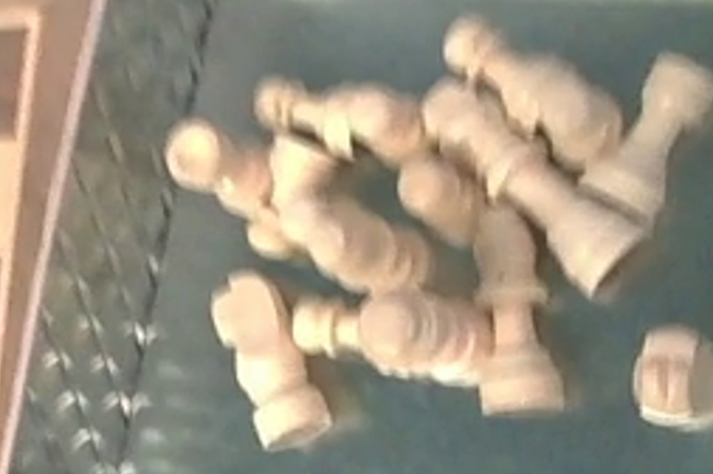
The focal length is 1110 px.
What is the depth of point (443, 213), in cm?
23.0
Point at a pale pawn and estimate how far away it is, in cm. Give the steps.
Pixel: (548, 97)
Edge pixels: (454, 24), (610, 149)
Apparent size = √((610 − 454)² + (149 − 24)²) = 200 px
True size ≈ 4.3 cm
Depth = focal length × true size ÷ apparent size = 1110 × 4.3 ÷ 200 = 23.9 cm
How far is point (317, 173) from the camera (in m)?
0.248
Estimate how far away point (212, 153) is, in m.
0.238
